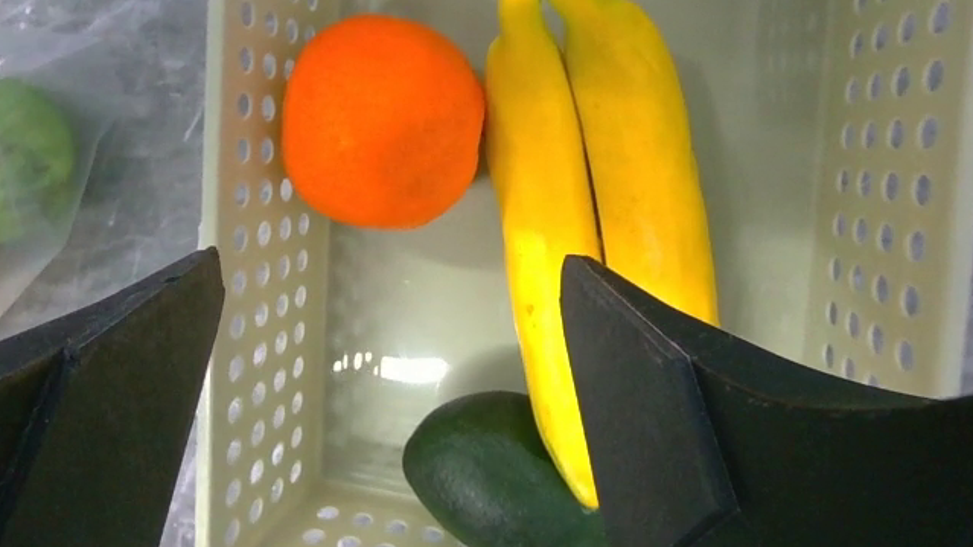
<question>A hand reaching in from which edge of the photo is less likely to knock the pale green basket at pixel column 262, row 204, right or left?</question>
<answer>Right</answer>
<question>If you read the image row by row starting at the top edge, which of the orange ball at pixel column 379, row 119 or the dark green avocado at pixel column 491, row 480 comes up first?</question>
<answer>The orange ball</answer>
